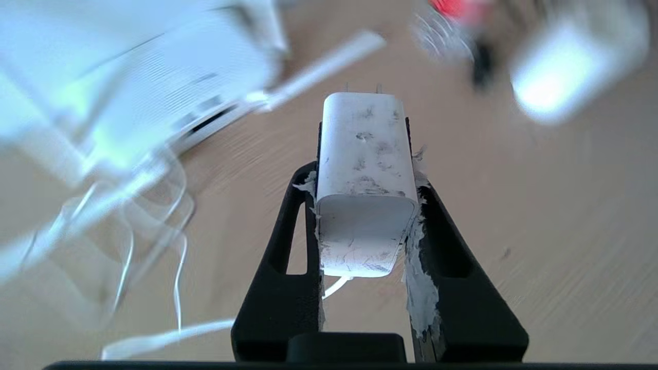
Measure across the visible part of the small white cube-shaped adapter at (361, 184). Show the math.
Physical size ~ 2.7 cm
Edges: (317, 184), (414, 184)
Size in pixels = 414 - 317 = 97 px
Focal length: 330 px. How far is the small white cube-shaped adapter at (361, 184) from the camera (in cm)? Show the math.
Distance = focal length * physical size / size in pixels = 330 * 2.7 / 97 = 9.2 cm
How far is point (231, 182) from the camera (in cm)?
35.4
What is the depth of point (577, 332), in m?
0.30
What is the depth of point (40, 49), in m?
0.31
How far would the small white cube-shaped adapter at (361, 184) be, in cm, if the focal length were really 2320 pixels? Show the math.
Distance = focal length * physical size / size in pixels = 2320 * 2.7 / 97 = 64.6 cm
